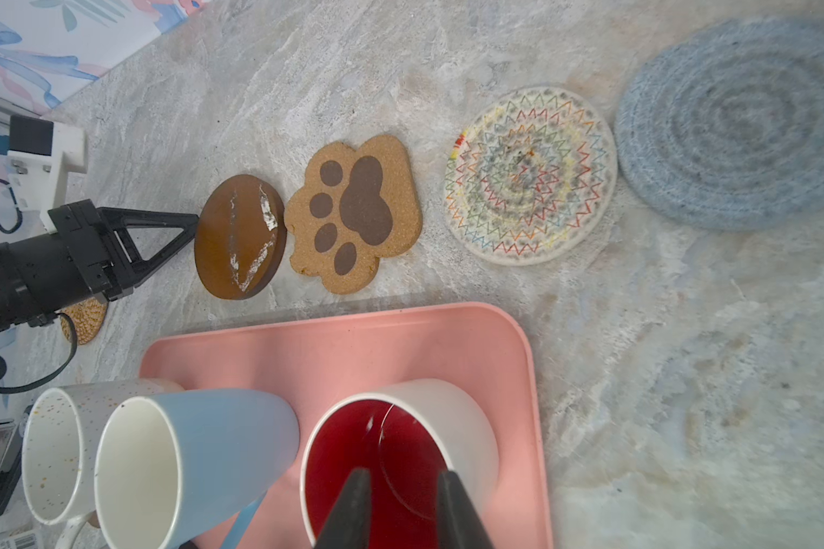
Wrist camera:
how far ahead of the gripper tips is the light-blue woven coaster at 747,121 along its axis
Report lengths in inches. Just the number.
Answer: 5
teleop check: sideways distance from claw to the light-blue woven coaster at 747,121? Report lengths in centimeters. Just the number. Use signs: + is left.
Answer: -17
